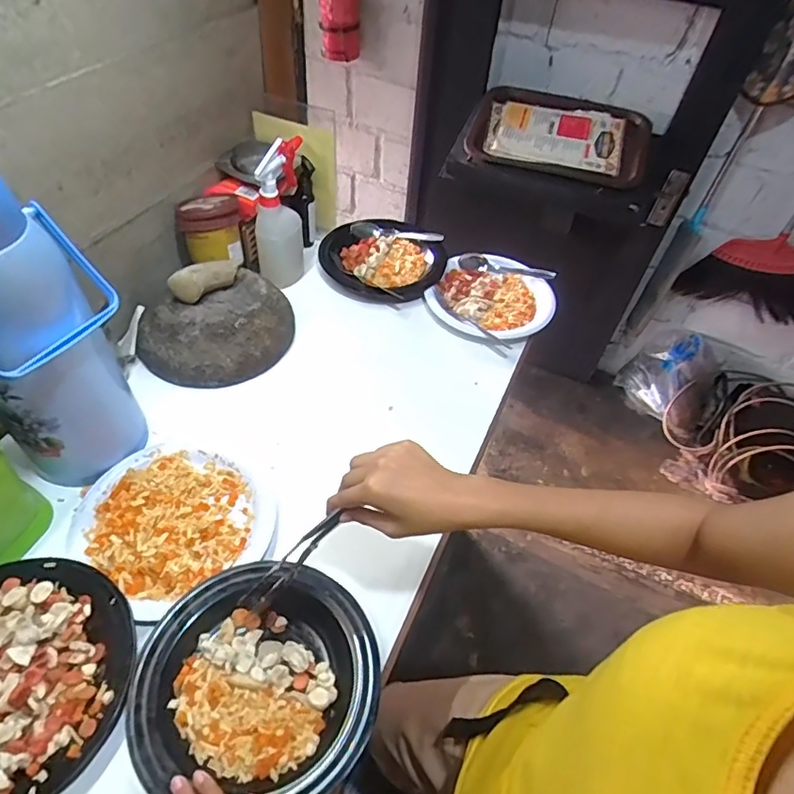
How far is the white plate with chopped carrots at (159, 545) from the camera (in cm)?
63.1
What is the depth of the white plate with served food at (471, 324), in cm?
93.5
